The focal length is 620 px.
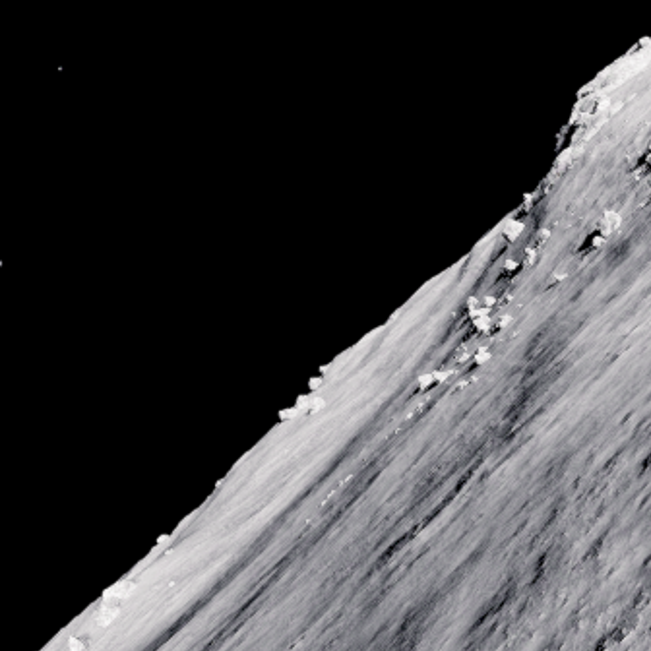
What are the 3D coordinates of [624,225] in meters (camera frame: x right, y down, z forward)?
(20.49, -6.75, 39.04)

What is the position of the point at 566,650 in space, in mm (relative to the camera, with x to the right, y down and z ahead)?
(3213, 4223, 8178)

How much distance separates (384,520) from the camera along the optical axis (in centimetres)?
2351

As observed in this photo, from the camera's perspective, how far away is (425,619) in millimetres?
12951

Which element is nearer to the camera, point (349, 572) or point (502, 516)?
point (502, 516)

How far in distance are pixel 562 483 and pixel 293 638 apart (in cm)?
1083

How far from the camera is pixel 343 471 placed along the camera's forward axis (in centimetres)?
5004

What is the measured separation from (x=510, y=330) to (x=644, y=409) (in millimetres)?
29381

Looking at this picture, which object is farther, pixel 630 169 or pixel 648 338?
pixel 630 169

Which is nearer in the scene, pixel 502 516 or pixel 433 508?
pixel 502 516

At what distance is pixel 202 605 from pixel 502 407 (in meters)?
33.8

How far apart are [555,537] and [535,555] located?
1.53ft

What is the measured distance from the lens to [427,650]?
11.7 m

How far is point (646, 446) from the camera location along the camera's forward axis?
11070 mm

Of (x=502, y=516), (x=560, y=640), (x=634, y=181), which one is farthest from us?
(x=634, y=181)

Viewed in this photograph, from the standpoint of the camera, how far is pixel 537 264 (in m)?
58.1

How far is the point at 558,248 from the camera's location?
5438 centimetres

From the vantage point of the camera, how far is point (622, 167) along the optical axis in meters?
57.5

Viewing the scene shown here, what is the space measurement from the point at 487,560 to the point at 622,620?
5212 mm

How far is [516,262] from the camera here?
72491 millimetres

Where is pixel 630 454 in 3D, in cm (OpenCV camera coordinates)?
(587, 247, 1135)

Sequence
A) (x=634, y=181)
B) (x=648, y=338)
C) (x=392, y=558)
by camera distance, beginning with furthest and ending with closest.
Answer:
(x=634, y=181)
(x=392, y=558)
(x=648, y=338)

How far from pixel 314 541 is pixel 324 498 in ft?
41.8
